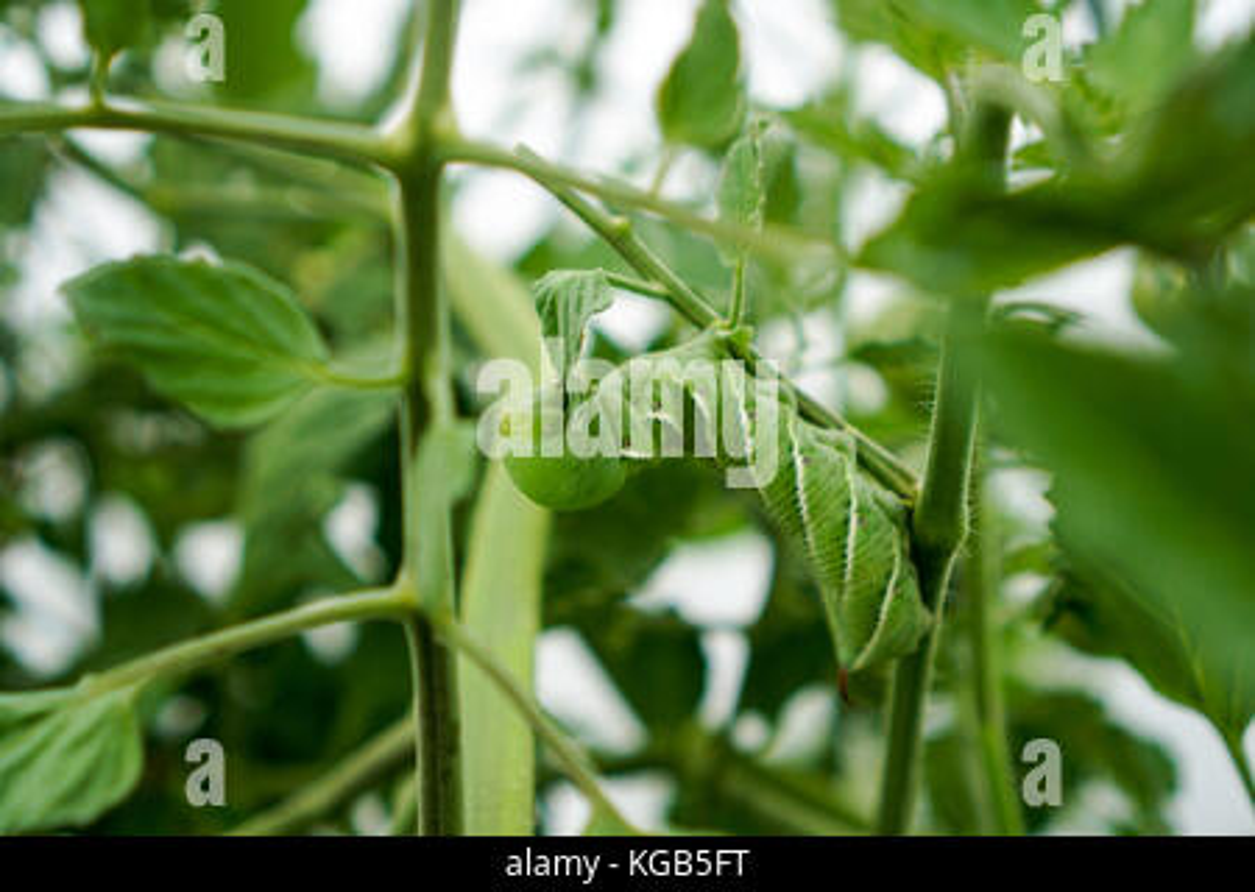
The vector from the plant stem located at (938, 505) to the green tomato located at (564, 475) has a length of seven centimetres.
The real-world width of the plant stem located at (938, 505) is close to one centimetre.
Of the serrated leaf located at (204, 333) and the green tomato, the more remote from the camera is the serrated leaf.
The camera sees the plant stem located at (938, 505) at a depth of thirty-five centimetres.
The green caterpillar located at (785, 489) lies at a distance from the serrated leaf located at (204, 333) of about fourteen centimetres.
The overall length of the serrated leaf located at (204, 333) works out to six centimetres.
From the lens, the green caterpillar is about thirty-five centimetres away.
